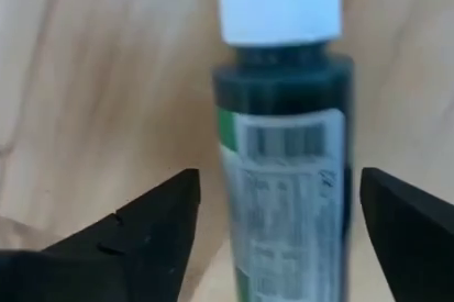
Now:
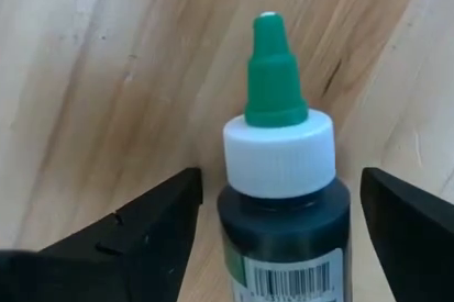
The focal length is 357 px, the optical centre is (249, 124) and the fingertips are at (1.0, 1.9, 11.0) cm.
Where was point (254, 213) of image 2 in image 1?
[248, 70]
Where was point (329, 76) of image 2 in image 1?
out of view
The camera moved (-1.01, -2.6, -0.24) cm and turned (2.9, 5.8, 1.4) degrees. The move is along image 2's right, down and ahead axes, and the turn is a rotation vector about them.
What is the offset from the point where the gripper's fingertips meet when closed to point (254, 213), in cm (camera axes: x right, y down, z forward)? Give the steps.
Same point in image 1: (248, 70)
Lens distortion: small
With the camera's turn undone = (248, 70) rotated by (-2.9, -5.8, -1.4) degrees = (211, 89)
Parallax in y = 89 - 213 = -124 px
Pixels from centre = 89 - 124 = -35 px
Depth = (focal length · move down - pixels from centre · move ahead) / parallax = (357 · (-2.6) - (-35) · (-0.24)) / (-124) = (-928.2 - 8.4) / (-124) = -936.6 / (-124) = 7.6 cm
Right of the camera = (x - centre x) · depth / focal length = (254 - 249) · 7.6 / 357 = 0.1 cm
Down from the camera = (y - centre y) · depth / focal length = (213 - 124) · 7.6 / 357 = 1.9 cm
Offset = (right, down, depth) - fingertips = (0.1, 1.9, 7.6) - (1.0, 1.9, 11.0) = (-0.9, 0.0, -3.4) cm
Would the fingertips close on that exact spot? maybe
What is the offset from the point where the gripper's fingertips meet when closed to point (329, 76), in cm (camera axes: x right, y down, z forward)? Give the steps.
Same point in image 1: out of view, so can't triangulate
Depth ≈ 9.9 cm
Right of the camera = (x - centre x) · depth / focal length = (329 - 249) · 9.9 / 357 = 2.2 cm
Down from the camera = (y - centre y) · depth / focal length = (76 - 124) · 9.9 / 357 = -1.3 cm
Offset = (right, down, depth) - fingertips = (2.2, -1.3, 9.9) - (1.0, 1.9, 11.0) = (1.2, -3.2, -1.1) cm
Would the fingertips close on that exact spot? no
